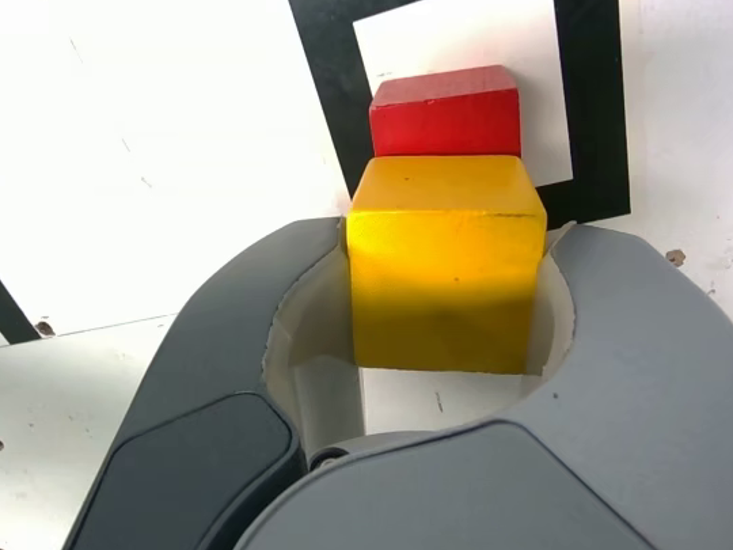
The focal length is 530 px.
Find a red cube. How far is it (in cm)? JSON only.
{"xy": [451, 113], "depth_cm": 14.3}
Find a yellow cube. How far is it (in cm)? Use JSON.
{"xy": [444, 228], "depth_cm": 10.2}
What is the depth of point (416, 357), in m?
0.115
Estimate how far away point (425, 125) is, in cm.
14.5
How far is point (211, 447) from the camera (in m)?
0.068
